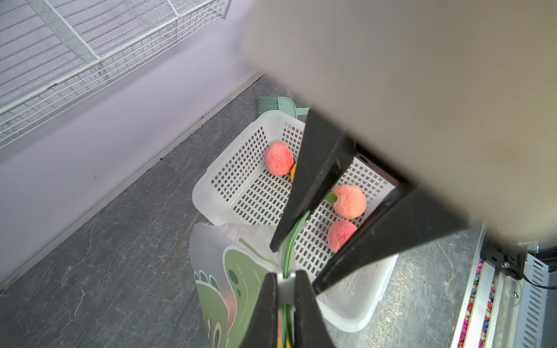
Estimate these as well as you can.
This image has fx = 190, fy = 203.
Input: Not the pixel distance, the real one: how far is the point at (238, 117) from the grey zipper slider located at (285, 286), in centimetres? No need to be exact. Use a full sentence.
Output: In the real scene, the point at (238, 117) and the grey zipper slider located at (285, 286) are separated by 55 cm, point to point.
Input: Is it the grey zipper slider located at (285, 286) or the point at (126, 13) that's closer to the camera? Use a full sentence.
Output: Of the grey zipper slider located at (285, 286) and the point at (126, 13), the one in front from the camera's view is the grey zipper slider located at (285, 286).
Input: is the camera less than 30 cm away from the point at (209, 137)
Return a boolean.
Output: False
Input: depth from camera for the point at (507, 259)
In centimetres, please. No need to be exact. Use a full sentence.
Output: Looking through the camera, the point at (507, 259) is about 40 cm away.
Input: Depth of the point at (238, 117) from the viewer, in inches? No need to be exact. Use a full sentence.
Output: Looking through the camera, the point at (238, 117) is about 23 in away.
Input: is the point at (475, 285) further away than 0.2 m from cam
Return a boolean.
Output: True
